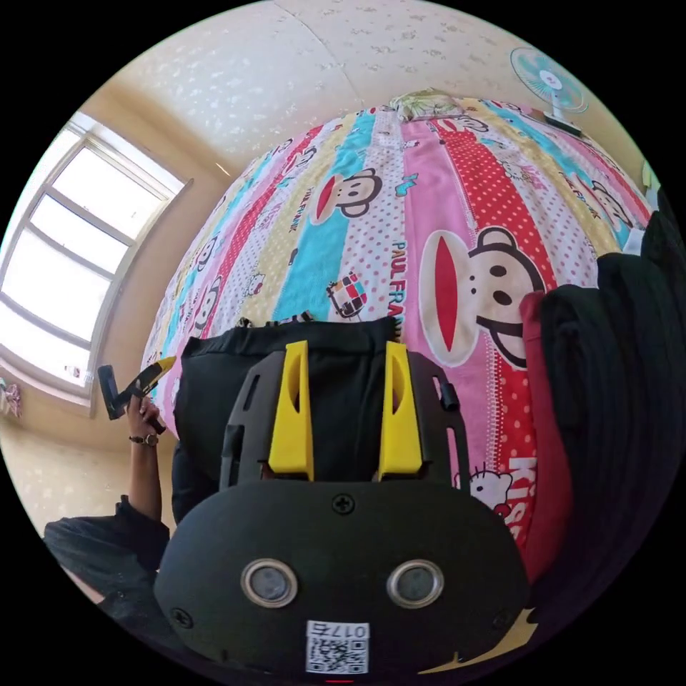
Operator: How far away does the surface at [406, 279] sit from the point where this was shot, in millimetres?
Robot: 253 mm.
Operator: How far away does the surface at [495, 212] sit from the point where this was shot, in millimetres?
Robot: 209 mm.
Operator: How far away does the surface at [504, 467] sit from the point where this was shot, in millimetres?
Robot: 137 mm.
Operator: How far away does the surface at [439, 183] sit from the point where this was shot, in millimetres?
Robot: 269 mm.
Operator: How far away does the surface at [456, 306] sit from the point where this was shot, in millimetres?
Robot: 211 mm.
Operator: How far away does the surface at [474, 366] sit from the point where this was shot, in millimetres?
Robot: 183 mm.
